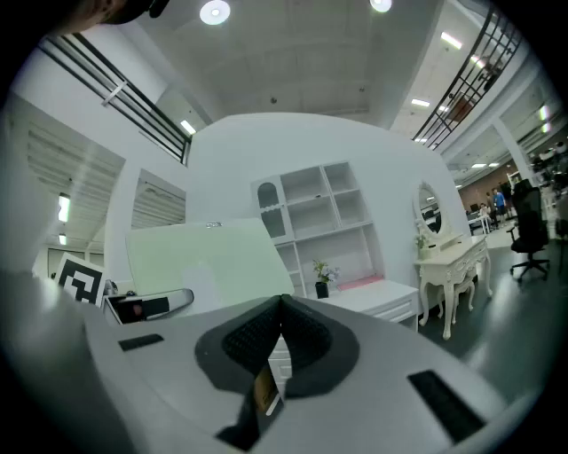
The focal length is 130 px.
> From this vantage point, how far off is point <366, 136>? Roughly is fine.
143 cm
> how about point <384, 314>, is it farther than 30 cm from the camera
yes
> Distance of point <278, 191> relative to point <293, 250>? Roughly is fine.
59 cm
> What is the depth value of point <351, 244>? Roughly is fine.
121 cm
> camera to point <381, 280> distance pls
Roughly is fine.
93 cm
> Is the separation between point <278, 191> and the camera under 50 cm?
no
